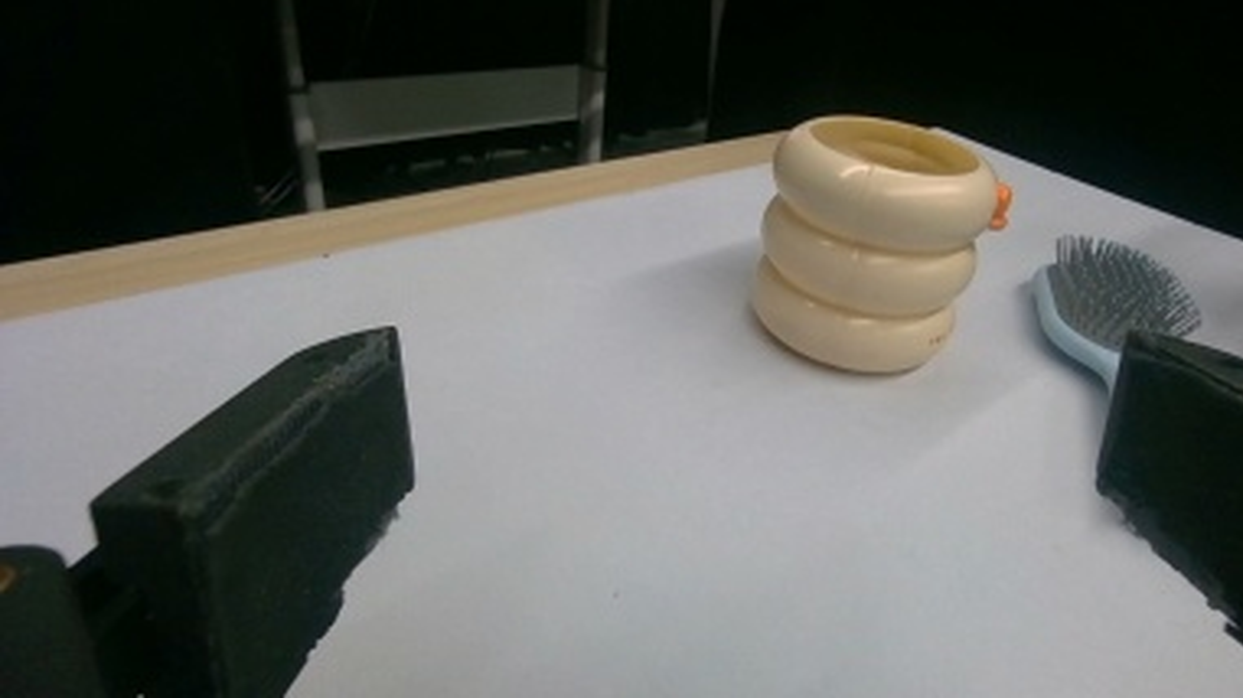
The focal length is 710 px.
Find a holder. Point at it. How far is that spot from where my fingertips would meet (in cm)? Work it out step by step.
Where the fingertips would meet: pixel (752, 353), depth ≈ 11.4 cm
Holder: pixel (875, 246), depth ≈ 30.1 cm
Ahead = object depth - fingertip depth = 30.1 - 11.4 = 18.7 cm
Right of the fingertips ≈ 6.8 cm
Down from the fingertips ≈ -3.3 cm
Distance = √(ahead² + right² + down²) = √(18.7² + 6.8² + (-3.3)²) = 20.2 cm
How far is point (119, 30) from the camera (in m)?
1.065
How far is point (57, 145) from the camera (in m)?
1.106
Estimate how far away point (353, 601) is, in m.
0.205
